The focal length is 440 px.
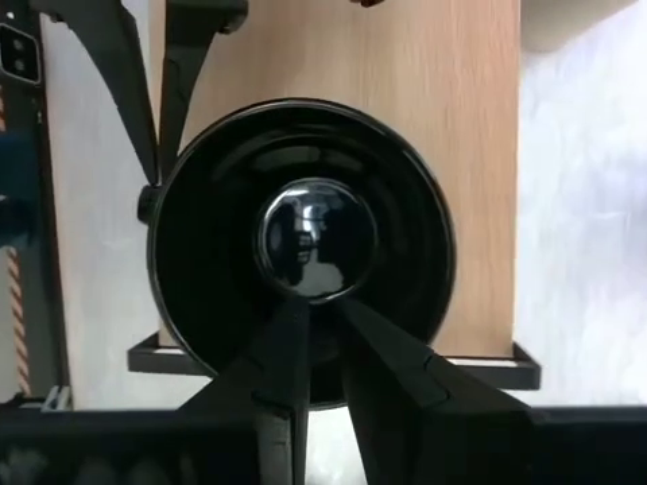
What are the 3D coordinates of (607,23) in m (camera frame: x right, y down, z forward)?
(0.224, -0.174, 0.362)

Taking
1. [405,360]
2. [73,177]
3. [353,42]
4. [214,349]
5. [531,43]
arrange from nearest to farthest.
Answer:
1. [405,360]
2. [214,349]
3. [353,42]
4. [531,43]
5. [73,177]

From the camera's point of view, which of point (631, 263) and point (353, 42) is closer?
point (353, 42)

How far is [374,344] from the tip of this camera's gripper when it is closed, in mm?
29

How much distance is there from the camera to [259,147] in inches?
6.85

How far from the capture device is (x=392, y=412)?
0.236 feet

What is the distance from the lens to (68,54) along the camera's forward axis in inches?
15.64

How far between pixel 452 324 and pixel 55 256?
0.380 metres

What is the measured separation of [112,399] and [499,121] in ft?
1.378

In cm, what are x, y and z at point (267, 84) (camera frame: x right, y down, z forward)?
(-3.1, -8.7, 24.0)

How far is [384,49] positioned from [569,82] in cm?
21.3

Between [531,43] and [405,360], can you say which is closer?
[405,360]

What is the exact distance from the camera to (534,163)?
37.6 centimetres

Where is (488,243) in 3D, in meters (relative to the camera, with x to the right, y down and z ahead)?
(0.088, 0.000, 0.241)

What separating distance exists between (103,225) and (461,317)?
0.338 m

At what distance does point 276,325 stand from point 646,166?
1.304 ft

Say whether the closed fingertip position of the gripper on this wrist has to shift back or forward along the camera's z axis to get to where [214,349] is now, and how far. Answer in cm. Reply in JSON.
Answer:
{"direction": "forward", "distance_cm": 5.0}

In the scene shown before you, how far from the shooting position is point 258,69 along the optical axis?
0.240 m

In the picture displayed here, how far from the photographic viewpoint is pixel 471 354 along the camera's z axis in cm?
24.5

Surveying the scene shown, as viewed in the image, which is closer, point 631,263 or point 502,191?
point 502,191

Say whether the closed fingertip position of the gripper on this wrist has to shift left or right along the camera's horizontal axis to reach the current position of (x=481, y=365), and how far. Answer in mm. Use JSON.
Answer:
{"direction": "right", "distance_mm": 73}

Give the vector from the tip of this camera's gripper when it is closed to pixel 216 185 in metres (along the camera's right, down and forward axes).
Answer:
(-0.046, -0.042, 0.067)

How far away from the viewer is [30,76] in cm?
37.1

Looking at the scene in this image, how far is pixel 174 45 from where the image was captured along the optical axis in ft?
0.540

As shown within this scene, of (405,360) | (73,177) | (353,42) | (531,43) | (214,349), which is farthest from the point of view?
(73,177)

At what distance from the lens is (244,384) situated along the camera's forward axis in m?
0.063

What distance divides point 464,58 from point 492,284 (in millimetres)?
121
